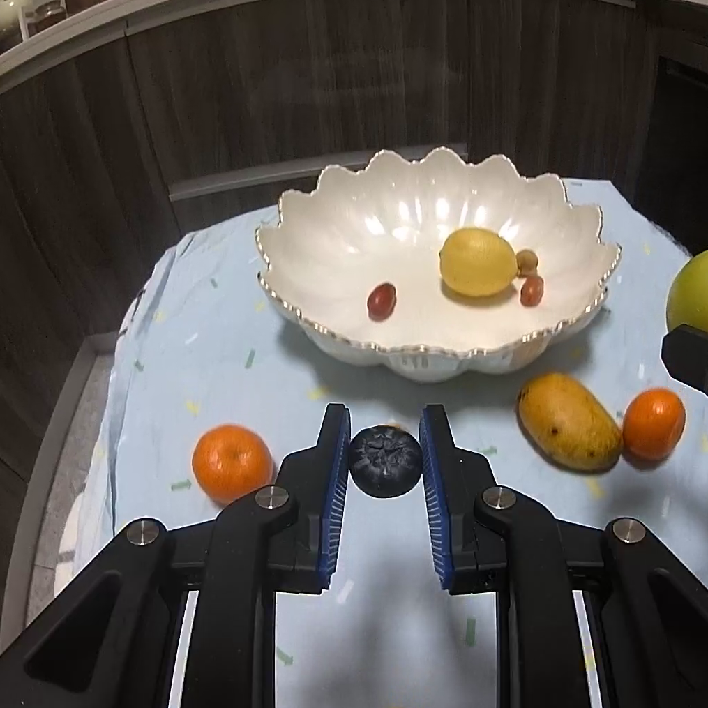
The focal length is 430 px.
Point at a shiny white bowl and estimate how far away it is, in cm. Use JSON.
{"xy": [372, 225], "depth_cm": 41.6}
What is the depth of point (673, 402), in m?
0.21
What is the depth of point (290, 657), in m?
0.16
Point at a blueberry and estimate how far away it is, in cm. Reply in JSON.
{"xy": [383, 455], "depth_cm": 11.2}
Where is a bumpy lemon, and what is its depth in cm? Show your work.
Pixel: (476, 260)
Edges: (439, 262), (516, 262)
Size in the image = 516 - 439 = 77 px
Actual size ~ 6.0 cm
Distance from the camera = focal length * actual size / size in the image = 430 * 6.0 / 77 = 33.5 cm
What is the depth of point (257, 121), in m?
0.68
